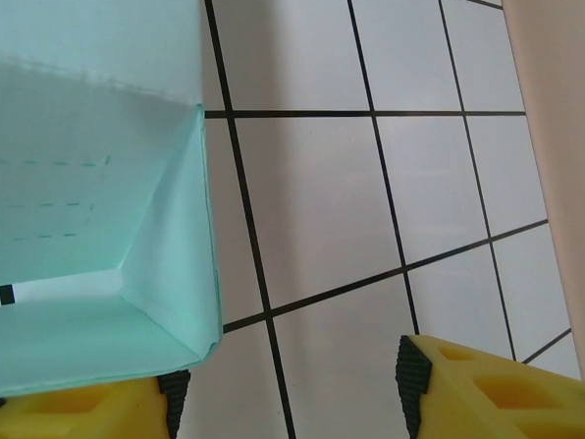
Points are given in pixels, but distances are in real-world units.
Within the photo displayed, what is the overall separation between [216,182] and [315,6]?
130 mm

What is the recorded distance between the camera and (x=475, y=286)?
0.924ft

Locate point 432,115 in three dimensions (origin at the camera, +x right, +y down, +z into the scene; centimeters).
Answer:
(10.1, -7.5, 27.9)

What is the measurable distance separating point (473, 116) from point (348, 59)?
13.0 cm

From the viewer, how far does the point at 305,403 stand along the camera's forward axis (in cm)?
19.4

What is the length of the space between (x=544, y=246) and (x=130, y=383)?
0.37 metres

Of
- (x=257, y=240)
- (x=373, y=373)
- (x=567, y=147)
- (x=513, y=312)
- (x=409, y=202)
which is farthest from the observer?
(x=567, y=147)

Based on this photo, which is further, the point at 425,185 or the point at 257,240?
the point at 425,185

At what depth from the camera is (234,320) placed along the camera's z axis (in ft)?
0.58

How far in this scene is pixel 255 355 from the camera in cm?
18.2

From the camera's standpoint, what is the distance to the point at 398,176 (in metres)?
0.25

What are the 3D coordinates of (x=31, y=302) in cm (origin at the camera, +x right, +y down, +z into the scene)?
(-9.3, 3.0, 13.5)

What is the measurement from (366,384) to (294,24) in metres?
0.21

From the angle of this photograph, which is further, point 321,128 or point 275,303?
point 321,128

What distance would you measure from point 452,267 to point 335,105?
5.43 inches

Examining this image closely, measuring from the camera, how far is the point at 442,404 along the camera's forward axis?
7.0 cm

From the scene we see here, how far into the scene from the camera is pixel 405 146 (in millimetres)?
259

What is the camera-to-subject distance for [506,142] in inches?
13.05

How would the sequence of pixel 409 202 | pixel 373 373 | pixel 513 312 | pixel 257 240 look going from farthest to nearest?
pixel 513 312, pixel 409 202, pixel 373 373, pixel 257 240

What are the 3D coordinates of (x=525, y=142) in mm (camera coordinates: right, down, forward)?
(209, -69, 348)

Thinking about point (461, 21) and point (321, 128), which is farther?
point (461, 21)

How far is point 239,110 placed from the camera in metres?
0.19

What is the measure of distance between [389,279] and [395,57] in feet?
0.49
